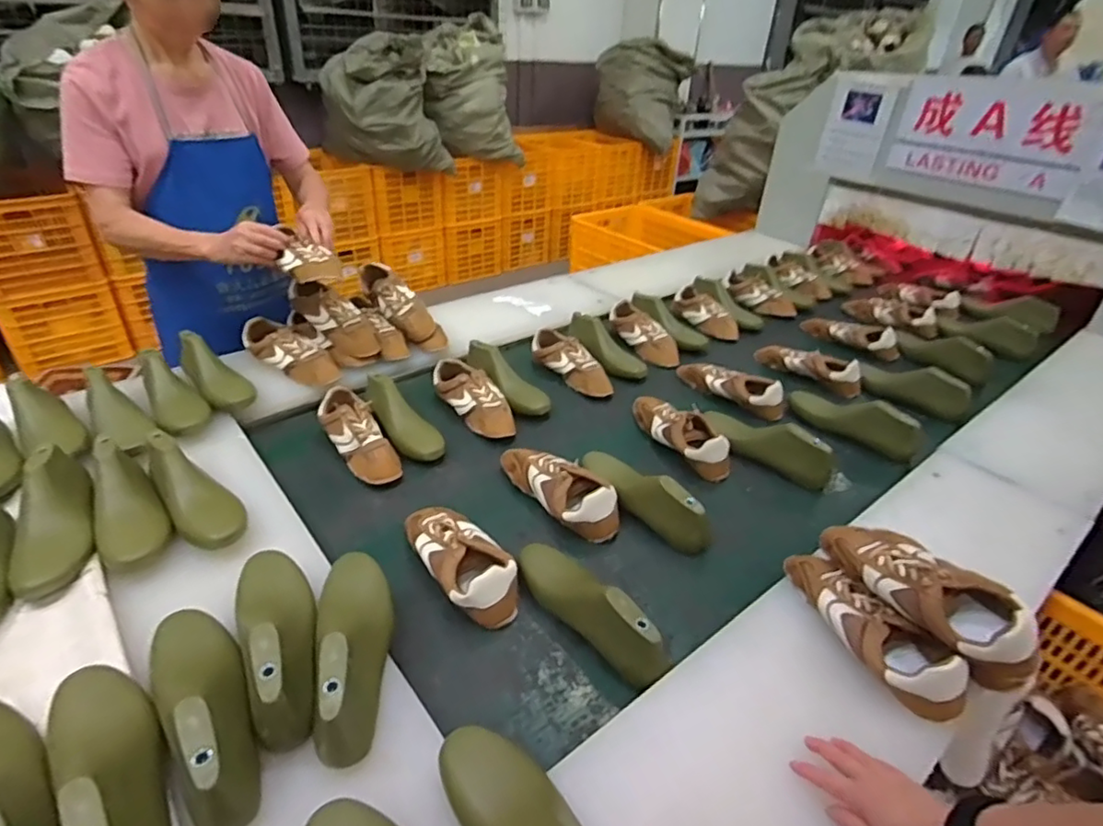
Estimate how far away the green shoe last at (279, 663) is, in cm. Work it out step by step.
Edges: (274, 550), (274, 752)
Actual size parallel to the image plane ≈ 22.8 cm
Apparent size = 752 - 550 = 202 px
Focal length ≈ 590 px
Depth = focal length · actual size / apparent size = 590 · 22.8 / 202 = 66.6 cm
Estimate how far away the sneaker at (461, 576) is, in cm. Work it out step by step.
Edges: (408, 516), (518, 611)
Actual size parallel to the image plane ≈ 20.8 cm
Apparent size = √((518 - 408)² + (611 - 516)²) = 145 px
Depth = focal length · actual size / apparent size = 590 · 20.8 / 145 = 84.6 cm
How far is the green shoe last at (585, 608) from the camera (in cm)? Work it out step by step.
Edges: (524, 547), (666, 672)
Actual size parallel to the image plane ≈ 24.5 cm
Apparent size = √((666 - 524)² + (672 - 547)²) = 189 px
Depth = focal length · actual size / apparent size = 590 · 24.5 / 189 = 76.5 cm
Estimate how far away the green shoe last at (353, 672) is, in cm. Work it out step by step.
Edges: (357, 551), (349, 766)
Actual size parallel to the image plane ≈ 24.3 cm
Apparent size = √((357 - 349)² + (766 - 551)²) = 215 px
Depth = focal length · actual size / apparent size = 590 · 24.3 / 215 = 66.7 cm
